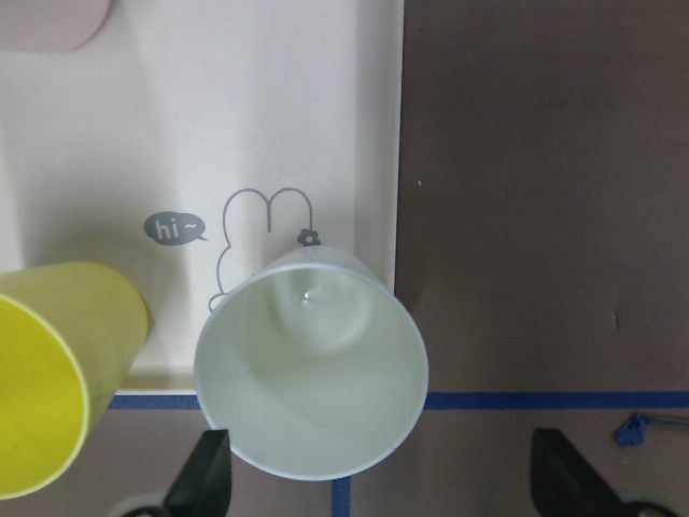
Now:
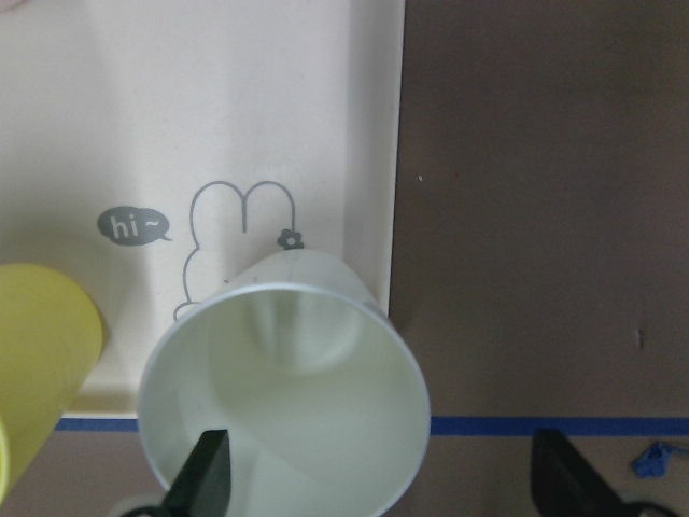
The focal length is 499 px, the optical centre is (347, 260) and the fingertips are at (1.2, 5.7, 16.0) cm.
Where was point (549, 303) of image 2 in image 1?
[536, 290]
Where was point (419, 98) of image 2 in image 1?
[417, 115]
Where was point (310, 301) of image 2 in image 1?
[326, 289]
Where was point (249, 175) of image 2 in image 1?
[273, 183]
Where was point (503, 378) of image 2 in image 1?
[496, 357]
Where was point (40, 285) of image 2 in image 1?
[97, 280]
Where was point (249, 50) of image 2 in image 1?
[272, 77]
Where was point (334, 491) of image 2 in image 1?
[350, 445]
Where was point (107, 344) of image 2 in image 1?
[151, 331]
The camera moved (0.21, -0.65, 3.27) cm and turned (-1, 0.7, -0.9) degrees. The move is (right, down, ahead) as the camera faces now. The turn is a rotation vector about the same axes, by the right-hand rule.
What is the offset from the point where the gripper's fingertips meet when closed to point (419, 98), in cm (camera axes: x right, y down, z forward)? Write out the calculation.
In image 1: (417, 115)
Lens distortion: small
Without the rotation = (417, 115) rotated by (1, -0.7, 0.9) degrees = (413, 107)
Shift in y = 107 − 98 = 9 px, too small to triangulate
Depth ≈ 19.4 cm
Right of the camera = (x − centre x) × depth / focal length = (419 − 347) × 19.4 / 499 = 2.8 cm
Down from the camera = (y − centre y) × depth / focal length = (98 − 260) × 19.4 / 499 = -6.3 cm
From the fingertips = (right, down, depth) − fingertips = (2.8, -6.3, 19.4) − (1.2, 5.7, 16.0) = (1.6, -12.0, 3.4) cm
Between the fingers? no
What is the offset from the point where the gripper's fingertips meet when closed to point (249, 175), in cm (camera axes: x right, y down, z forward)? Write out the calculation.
In image 1: (273, 183)
Lens distortion: small
Without the rotation = (273, 183) rotated by (1, -0.7, 0.9) degrees = (268, 173)
Shift in x = 268 − 249 = 19 px
Pixels from centre = 268 − 347 = -79 px
Depth = (focal length × move right − pixels from centre × move ahead) / shift = (499 × 0.21 − (-79) × 3.27) / 19 = (104.79 − (-258.33)) / 19 = 363.12 / 19 = 19.1 cm
Right of the camera = (x − centre x) × depth / focal length = (249 − 347) × 19.1 / 499 = -3.8 cm
Down from the camera = (y − centre y) × depth / focal length = (175 − 260) × 19.1 / 499 = -3.3 cm
From the fingertips = (right, down, depth) − fingertips = (-3.8, -3.3, 19.1) − (1.2, 5.7, 16.0) = (-5.0, -9.0, 3.1) cm
Between the fingers? no
